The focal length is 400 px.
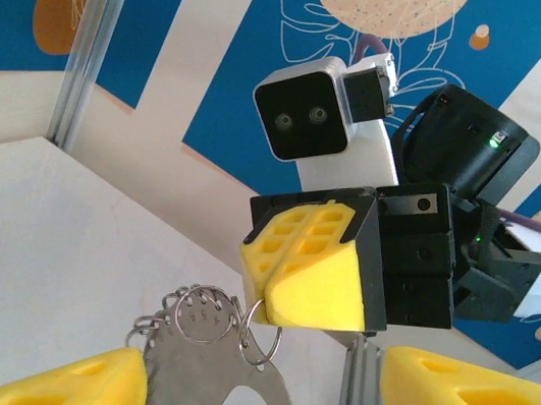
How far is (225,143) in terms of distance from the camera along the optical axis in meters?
0.744

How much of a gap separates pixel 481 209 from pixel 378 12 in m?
0.466

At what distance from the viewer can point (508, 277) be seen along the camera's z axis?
0.275 metres

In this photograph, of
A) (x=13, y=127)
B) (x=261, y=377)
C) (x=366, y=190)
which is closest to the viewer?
(x=261, y=377)

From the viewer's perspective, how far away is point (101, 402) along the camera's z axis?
68mm

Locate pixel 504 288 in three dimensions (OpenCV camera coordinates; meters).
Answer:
(0.156, 0.058, 0.268)

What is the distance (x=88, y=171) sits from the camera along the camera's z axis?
0.748 meters

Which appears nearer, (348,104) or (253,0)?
(348,104)

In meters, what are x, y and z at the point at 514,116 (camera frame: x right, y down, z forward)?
(0.366, -0.129, 0.615)

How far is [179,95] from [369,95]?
2.004ft

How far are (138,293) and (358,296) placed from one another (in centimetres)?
48.4

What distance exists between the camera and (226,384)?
14.1 centimetres

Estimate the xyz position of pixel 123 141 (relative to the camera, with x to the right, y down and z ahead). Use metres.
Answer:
(-0.294, -0.121, 0.796)

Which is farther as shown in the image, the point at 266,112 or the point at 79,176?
the point at 79,176

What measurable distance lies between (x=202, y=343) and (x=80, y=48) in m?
0.752

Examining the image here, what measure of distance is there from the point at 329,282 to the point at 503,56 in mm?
605

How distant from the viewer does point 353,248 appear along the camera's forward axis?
14.7cm

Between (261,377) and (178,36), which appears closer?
(261,377)

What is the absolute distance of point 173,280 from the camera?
629 millimetres

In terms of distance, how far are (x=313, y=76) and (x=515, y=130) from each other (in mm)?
137

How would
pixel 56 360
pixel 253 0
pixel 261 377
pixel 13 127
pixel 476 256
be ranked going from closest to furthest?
pixel 261 377 < pixel 476 256 < pixel 56 360 < pixel 253 0 < pixel 13 127

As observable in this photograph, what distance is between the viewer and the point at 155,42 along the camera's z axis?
724 millimetres

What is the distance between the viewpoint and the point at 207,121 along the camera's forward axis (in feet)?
2.431
